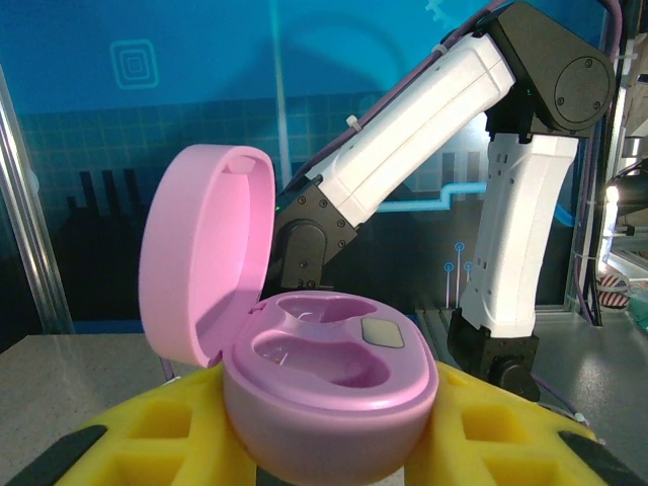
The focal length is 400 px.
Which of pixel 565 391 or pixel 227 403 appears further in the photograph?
pixel 565 391

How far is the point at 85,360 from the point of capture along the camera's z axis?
2.152ft

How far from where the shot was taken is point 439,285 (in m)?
0.74

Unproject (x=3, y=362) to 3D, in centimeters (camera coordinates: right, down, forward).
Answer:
(-54.5, 20.5, 66.3)

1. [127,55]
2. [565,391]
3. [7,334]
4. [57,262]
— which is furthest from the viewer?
[57,262]

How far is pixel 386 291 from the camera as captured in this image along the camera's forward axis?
2.478 ft

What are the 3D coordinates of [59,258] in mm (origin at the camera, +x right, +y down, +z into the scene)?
(-527, 32, 777)

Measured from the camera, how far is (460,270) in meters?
0.73

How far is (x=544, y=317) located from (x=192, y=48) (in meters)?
0.77

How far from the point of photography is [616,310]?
693mm

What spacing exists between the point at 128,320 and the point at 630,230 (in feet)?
4.25

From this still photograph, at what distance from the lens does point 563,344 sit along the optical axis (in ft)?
2.06

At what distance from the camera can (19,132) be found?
27.53 inches

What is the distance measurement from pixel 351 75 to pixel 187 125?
0.29 m

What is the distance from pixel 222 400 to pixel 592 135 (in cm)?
74.5

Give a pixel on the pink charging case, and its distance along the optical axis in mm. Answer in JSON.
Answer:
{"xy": [334, 394], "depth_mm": 59}

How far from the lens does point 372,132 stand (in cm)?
31.2

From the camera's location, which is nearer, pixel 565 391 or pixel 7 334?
pixel 565 391
